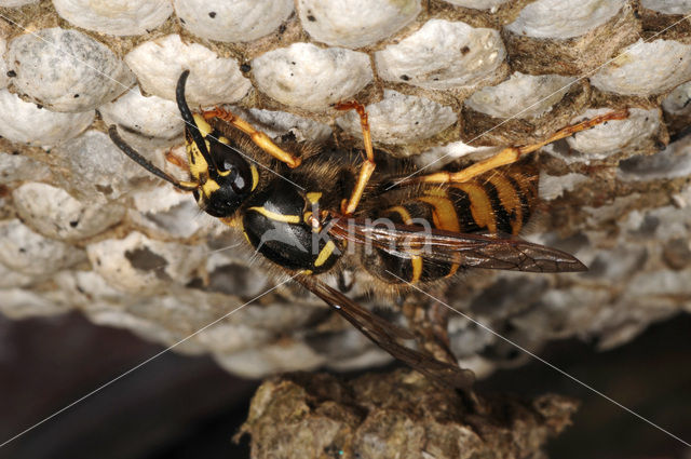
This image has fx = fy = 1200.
Operator: What's the depth to the common wasp located at (364, 213)?
Robot: about 4.8 centimetres
Operator: Length of the common wasp located at (364, 213) (longest side)?
Robot: about 1.9 centimetres
